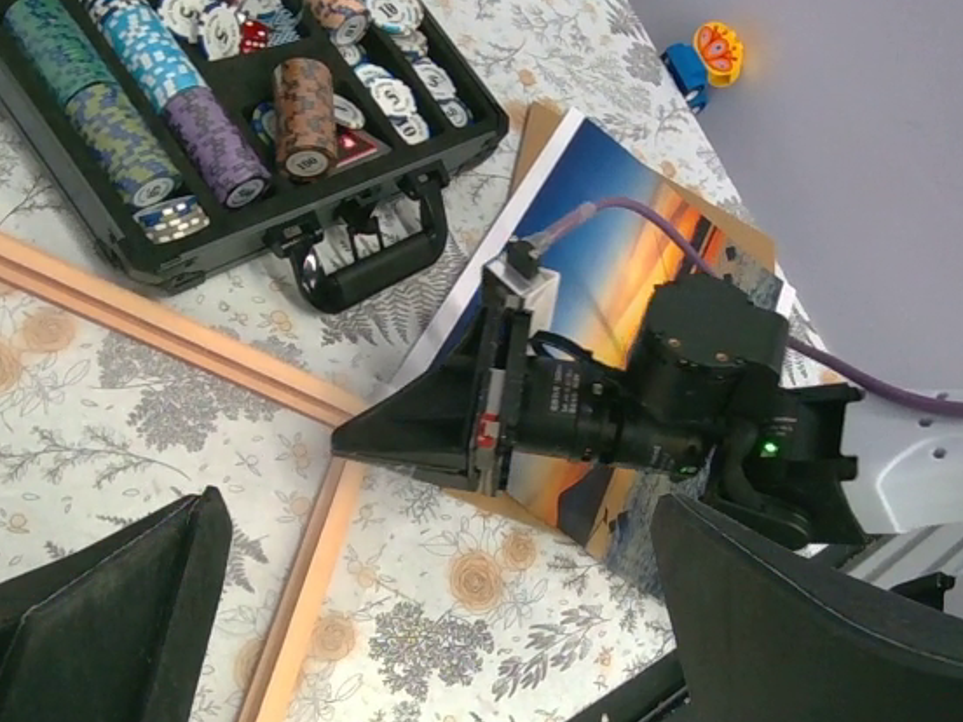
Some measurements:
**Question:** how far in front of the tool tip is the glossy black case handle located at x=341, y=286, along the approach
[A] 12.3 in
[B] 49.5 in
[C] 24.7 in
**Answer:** [A]

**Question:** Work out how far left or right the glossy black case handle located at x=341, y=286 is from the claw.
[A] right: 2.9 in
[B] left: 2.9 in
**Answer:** [B]

